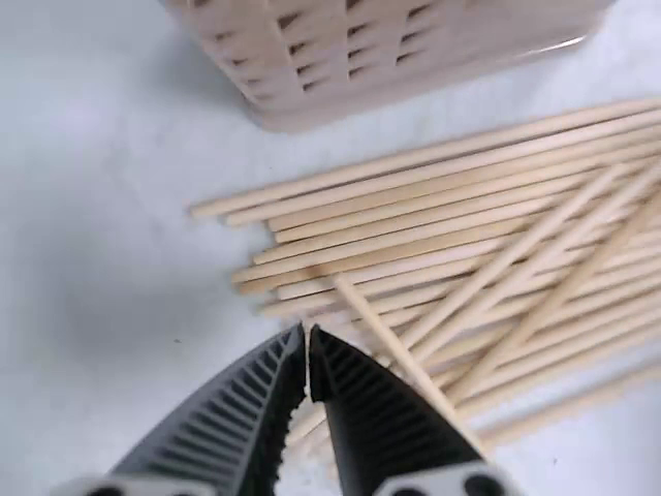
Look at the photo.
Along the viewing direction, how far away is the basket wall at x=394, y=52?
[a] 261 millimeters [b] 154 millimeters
b
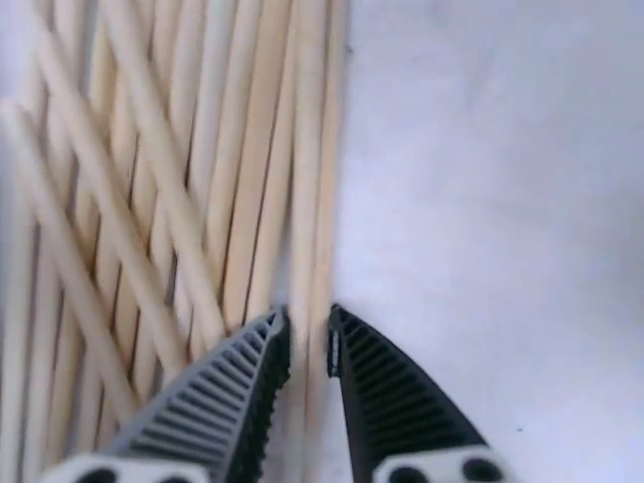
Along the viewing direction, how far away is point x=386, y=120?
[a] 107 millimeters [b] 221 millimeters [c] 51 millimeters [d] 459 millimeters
a
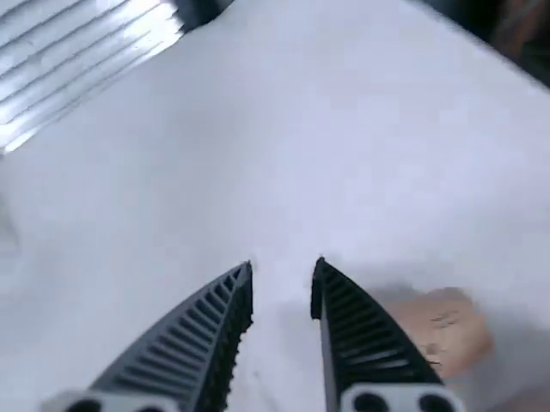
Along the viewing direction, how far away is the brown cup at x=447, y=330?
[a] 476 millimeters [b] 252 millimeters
b
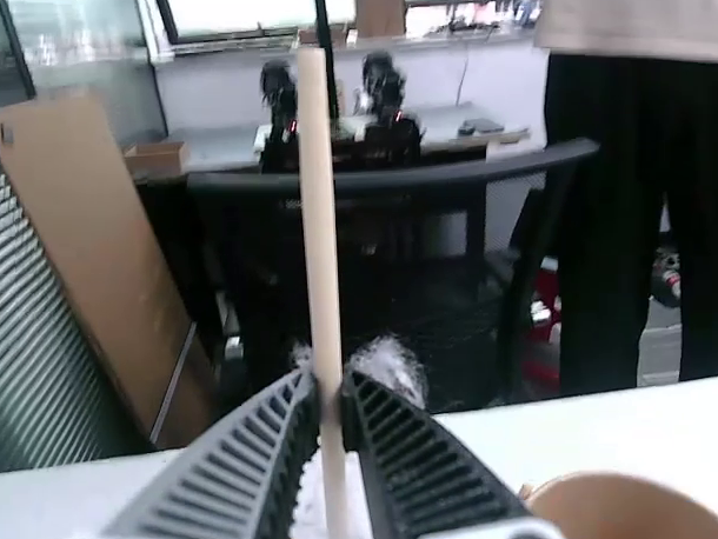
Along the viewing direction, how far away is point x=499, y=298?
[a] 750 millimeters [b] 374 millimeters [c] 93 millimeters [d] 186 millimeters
a
